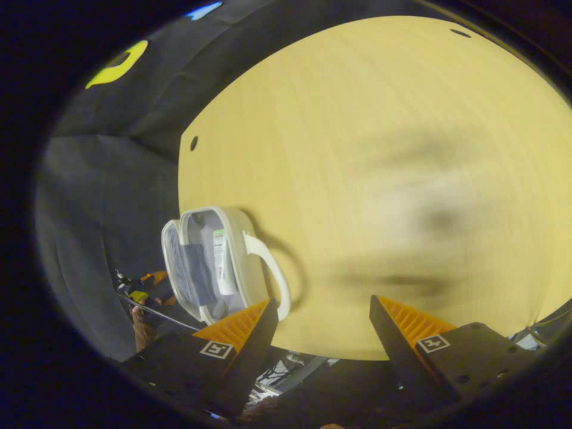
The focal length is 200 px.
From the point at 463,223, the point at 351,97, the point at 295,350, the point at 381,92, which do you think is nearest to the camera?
the point at 463,223

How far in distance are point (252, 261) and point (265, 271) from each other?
0.149 feet

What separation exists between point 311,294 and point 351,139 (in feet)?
0.815

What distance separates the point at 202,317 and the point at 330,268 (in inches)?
13.91

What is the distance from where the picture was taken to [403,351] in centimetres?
6.0

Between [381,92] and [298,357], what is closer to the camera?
[381,92]

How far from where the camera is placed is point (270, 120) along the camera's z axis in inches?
11.95

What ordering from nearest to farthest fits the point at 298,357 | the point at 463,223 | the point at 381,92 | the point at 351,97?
1. the point at 463,223
2. the point at 381,92
3. the point at 351,97
4. the point at 298,357

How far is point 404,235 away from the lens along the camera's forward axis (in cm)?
17.4

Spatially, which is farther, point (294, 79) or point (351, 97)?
point (294, 79)

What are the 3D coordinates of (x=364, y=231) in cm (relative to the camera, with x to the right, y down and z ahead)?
(9.0, 2.2, 20.5)

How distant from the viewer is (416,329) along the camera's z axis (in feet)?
0.227

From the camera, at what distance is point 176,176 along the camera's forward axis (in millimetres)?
986

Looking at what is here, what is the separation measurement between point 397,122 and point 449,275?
21.0 centimetres

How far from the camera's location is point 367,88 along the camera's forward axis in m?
0.190

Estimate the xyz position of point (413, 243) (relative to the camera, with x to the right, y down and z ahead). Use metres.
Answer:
(0.134, 0.036, 0.168)

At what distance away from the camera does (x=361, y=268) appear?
20.7 cm

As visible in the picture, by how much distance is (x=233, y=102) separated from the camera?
1.281 feet

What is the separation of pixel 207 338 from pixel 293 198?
0.740 feet

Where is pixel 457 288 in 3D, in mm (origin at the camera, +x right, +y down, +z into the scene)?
(181, 93, 129)

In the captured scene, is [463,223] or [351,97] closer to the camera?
[463,223]

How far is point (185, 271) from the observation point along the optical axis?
1.242ft

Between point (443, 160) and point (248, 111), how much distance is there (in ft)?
1.209
